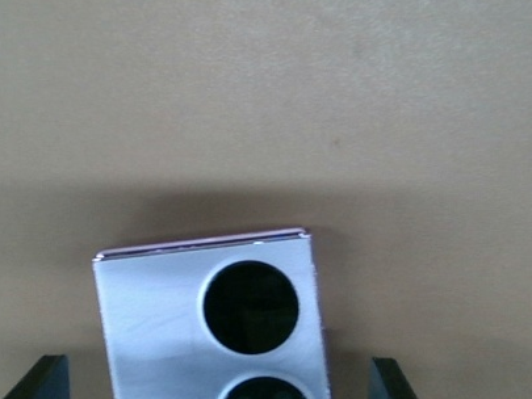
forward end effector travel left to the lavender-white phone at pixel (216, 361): 0.6 cm
